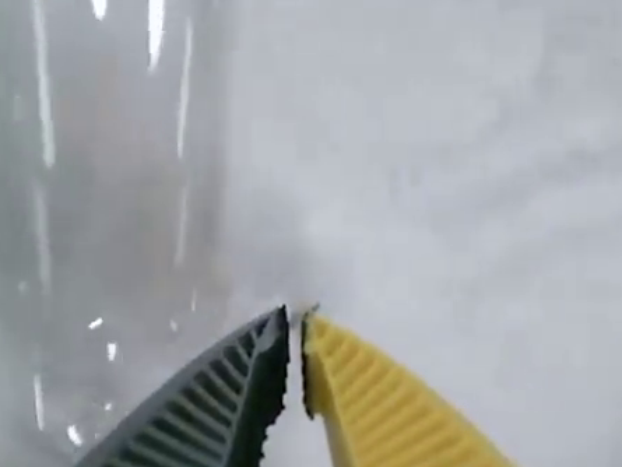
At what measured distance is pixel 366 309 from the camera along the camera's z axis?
15.8 cm

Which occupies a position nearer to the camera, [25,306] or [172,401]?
[172,401]

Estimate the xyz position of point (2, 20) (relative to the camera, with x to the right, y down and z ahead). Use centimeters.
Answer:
(-6.2, -4.3, 12.9)

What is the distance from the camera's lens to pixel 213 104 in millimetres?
135

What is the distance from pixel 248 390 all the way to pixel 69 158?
7.2 cm

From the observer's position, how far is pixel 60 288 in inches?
6.37

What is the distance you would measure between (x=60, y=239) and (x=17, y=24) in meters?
0.050

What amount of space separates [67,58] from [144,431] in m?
0.079

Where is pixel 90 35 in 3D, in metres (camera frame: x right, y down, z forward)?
(-0.044, -0.040, 0.129)

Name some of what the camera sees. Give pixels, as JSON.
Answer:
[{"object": "clear bottle", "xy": [105, 175]}]

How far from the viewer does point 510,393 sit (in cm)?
16.8

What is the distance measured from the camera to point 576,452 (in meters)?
0.177

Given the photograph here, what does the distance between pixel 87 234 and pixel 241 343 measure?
57mm

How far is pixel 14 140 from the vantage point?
0.142m

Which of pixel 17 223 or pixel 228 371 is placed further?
pixel 17 223

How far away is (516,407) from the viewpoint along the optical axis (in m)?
0.170

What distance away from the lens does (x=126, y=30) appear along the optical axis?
12.8cm
